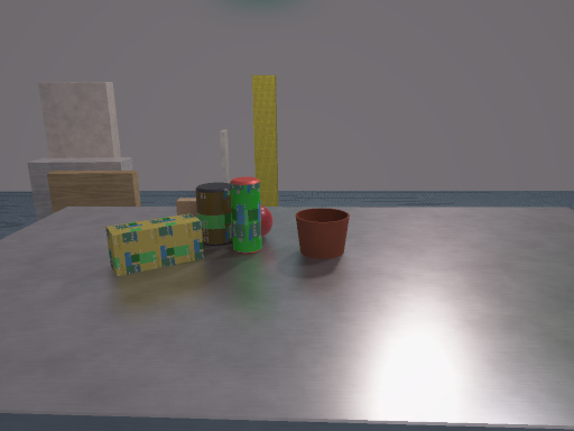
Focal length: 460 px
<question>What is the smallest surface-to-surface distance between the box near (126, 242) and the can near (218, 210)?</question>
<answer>0.030 meters.</answer>
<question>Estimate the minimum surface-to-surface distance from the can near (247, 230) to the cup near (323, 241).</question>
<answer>0.063 meters.</answer>
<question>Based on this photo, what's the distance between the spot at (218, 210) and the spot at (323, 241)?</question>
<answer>0.210 meters.</answer>
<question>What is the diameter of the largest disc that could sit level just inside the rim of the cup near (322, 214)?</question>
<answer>0.091 meters.</answer>
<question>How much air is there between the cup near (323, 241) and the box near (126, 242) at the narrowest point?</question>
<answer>0.166 meters.</answer>
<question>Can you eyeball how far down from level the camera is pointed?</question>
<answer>16 deg.</answer>
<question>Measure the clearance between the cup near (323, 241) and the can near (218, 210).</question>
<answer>0.128 meters.</answer>
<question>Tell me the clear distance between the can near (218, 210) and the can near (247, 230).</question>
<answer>0.023 meters.</answer>
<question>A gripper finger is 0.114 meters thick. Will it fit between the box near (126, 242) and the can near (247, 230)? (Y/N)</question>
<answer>N.</answer>
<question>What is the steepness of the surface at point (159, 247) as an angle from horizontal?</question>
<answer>90 deg.</answer>
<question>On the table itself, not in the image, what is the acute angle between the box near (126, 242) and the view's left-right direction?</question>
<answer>31 deg.</answer>
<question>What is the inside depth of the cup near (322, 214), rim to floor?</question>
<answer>0.064 meters.</answer>
